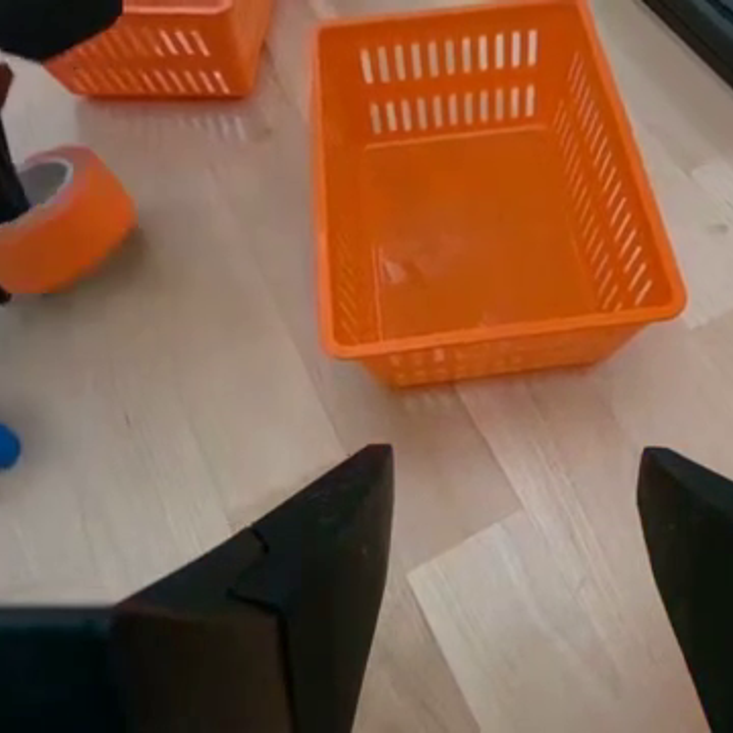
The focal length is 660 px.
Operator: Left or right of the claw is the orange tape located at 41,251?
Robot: Left.
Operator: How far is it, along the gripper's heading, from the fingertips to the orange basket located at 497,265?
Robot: 18 cm.
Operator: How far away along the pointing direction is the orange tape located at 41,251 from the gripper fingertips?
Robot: 14 cm.
